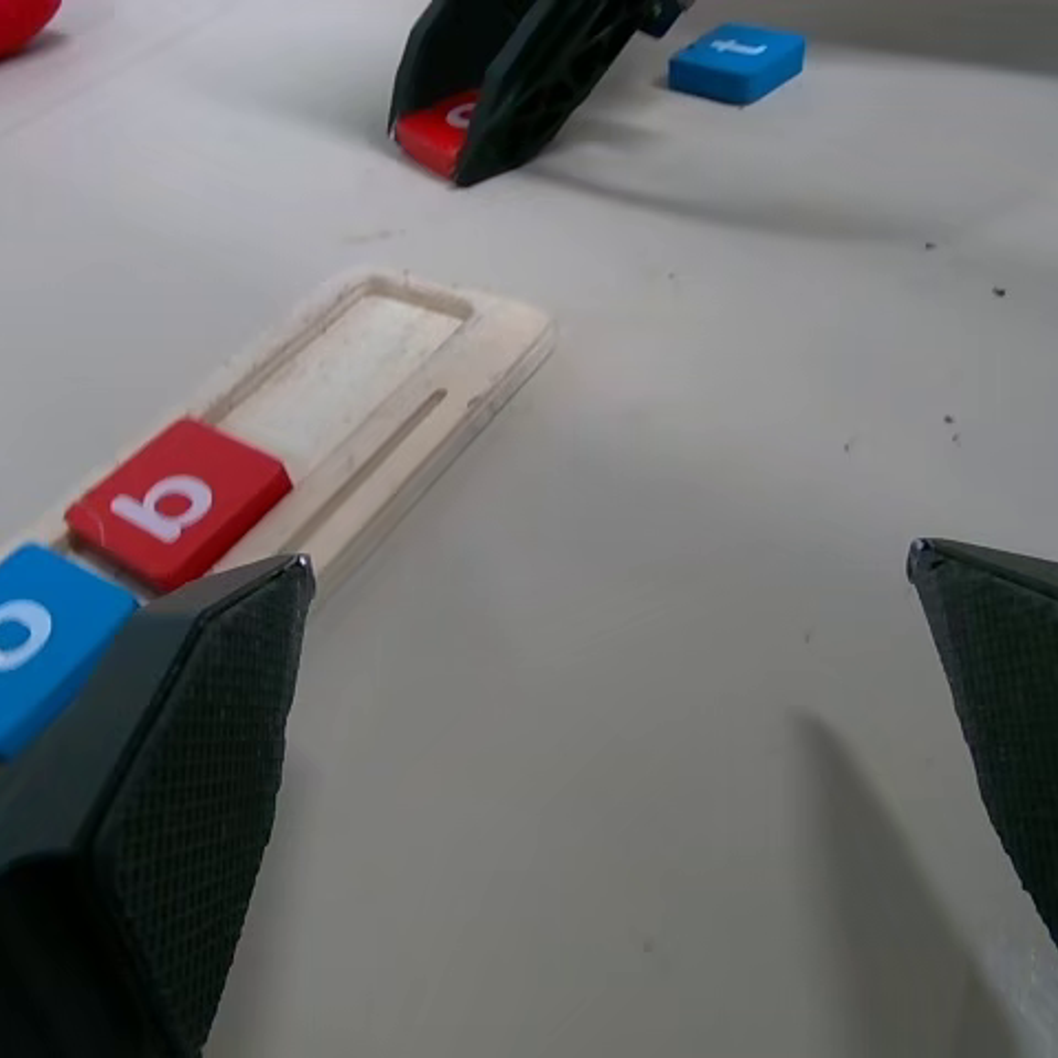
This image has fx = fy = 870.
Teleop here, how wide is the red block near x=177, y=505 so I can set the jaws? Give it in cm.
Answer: about 3.1 cm
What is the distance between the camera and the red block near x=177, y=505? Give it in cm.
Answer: about 15.3 cm
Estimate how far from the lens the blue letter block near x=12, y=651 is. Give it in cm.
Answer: about 13.6 cm
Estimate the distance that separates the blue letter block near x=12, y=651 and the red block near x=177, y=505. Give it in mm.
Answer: about 35 mm
